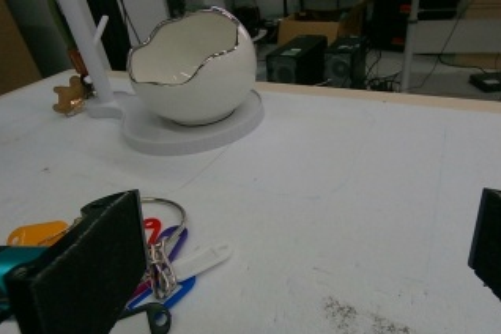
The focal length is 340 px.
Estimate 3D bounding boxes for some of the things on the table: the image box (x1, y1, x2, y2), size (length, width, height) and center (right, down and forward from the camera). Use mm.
1. key ring with tags: [140, 197, 187, 299], [106, 32, 17], [-60, 48, 247] mm

